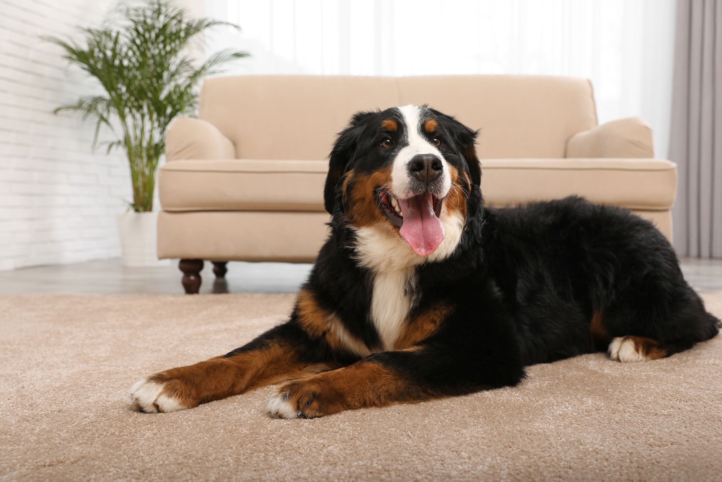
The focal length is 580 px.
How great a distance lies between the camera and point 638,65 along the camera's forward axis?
254 inches

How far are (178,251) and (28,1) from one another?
3.31m

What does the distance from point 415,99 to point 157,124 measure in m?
2.91

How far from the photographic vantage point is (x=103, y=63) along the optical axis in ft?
17.0

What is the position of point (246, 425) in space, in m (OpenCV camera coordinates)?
(-0.26, 0.41, 1.30)

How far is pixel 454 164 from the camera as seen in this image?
1.80m

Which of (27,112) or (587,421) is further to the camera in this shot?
(27,112)

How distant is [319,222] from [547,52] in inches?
172

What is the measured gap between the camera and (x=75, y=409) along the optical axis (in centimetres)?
143

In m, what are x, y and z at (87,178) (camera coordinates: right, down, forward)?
(-2.80, -0.64, 5.95)

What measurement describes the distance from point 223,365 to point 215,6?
6.68 metres

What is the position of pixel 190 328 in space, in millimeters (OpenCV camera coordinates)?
(-741, 378, 2523)

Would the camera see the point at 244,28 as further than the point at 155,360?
Yes

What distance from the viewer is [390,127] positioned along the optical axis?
176cm

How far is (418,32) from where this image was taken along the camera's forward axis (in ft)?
22.3

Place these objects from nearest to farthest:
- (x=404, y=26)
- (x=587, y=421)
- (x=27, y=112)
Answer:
(x=587, y=421)
(x=27, y=112)
(x=404, y=26)

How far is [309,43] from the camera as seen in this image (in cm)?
700

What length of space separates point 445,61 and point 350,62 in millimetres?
1114

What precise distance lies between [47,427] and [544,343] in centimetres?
143

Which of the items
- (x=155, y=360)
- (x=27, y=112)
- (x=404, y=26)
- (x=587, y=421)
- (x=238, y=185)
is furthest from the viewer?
(x=404, y=26)

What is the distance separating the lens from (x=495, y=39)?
21.8 ft

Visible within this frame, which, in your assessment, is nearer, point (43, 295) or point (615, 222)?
point (615, 222)

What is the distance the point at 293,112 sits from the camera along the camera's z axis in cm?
460
